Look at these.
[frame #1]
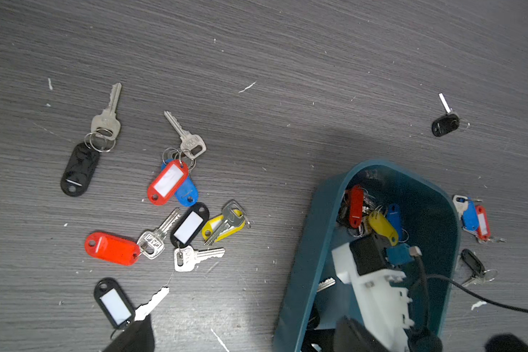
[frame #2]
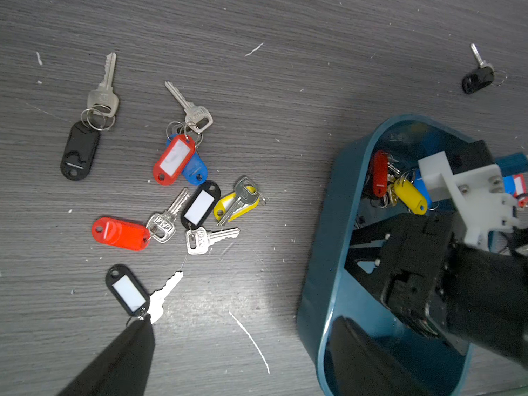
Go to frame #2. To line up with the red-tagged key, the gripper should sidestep left.
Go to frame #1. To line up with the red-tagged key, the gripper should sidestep left.
